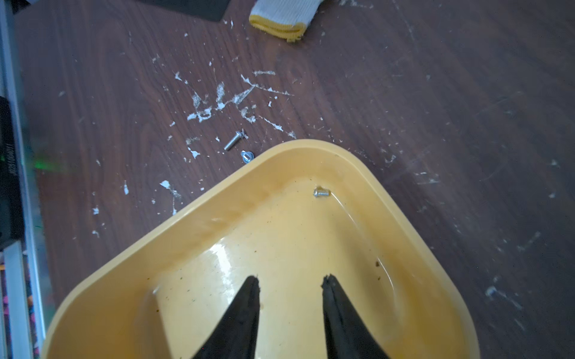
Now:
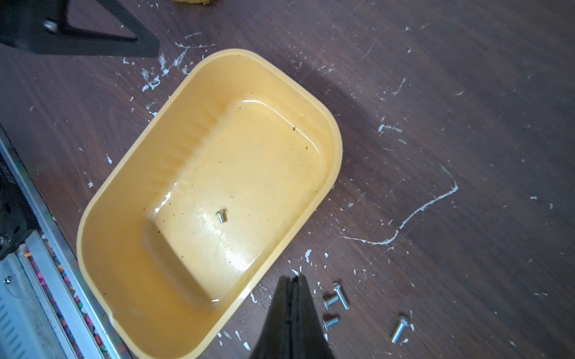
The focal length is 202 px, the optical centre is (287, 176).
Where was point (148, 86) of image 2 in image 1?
[196, 116]
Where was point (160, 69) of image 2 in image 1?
[215, 100]
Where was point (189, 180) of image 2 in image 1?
[213, 256]
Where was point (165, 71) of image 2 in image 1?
[221, 105]
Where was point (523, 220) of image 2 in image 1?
out of view
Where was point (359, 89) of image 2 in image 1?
[467, 222]
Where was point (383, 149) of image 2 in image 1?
[486, 322]
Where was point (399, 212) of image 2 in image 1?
out of view
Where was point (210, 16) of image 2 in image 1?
[292, 58]
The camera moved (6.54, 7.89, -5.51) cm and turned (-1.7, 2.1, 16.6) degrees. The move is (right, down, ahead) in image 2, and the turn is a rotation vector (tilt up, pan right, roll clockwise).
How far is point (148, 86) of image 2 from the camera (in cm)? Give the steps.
Same point in image 1: (196, 116)
Lens distortion: small, but non-square pixels can throw off triangulation
Depth by eye ≈ 27.6 cm
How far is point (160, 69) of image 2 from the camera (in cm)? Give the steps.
Same point in image 1: (215, 100)
Lens distortion: small, but non-square pixels can throw off triangulation
Depth by eye ≈ 27.6 cm
